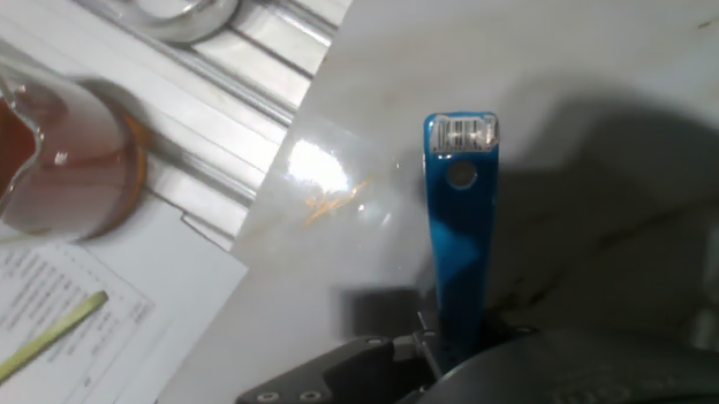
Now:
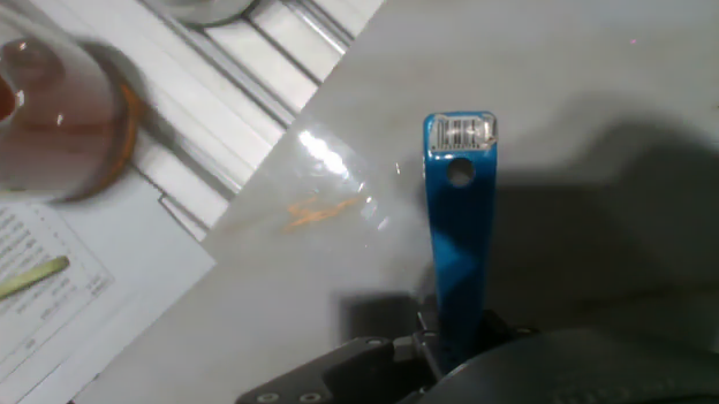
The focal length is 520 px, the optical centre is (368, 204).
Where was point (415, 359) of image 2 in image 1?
on the gripper
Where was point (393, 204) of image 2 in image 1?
hidden
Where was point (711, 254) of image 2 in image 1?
out of view
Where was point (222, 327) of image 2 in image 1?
out of view
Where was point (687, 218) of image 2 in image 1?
out of view
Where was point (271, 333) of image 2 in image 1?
out of view
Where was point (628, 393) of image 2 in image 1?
on the gripper
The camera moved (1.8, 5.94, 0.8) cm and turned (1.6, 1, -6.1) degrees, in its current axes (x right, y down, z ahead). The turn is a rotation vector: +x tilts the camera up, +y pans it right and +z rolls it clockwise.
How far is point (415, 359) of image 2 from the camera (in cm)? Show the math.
In image 1: it moves with the camera, so can't triangulate
Estimated depth ≈ 13.9 cm
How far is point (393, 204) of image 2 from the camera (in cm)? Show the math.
In image 1: hidden, so can't triangulate
Estimated depth ≈ 25.7 cm
